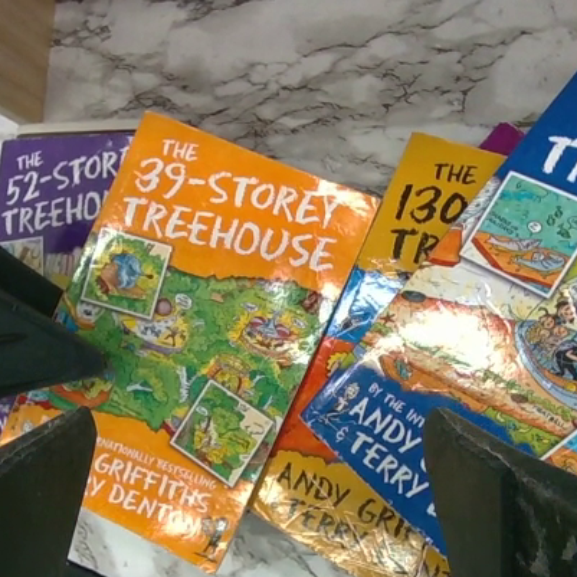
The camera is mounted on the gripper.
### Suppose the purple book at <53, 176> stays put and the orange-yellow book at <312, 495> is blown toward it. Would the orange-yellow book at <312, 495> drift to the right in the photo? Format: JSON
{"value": "no"}

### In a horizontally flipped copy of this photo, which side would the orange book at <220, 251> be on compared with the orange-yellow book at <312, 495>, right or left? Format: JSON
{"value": "right"}

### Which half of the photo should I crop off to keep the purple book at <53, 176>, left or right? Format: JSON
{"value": "right"}

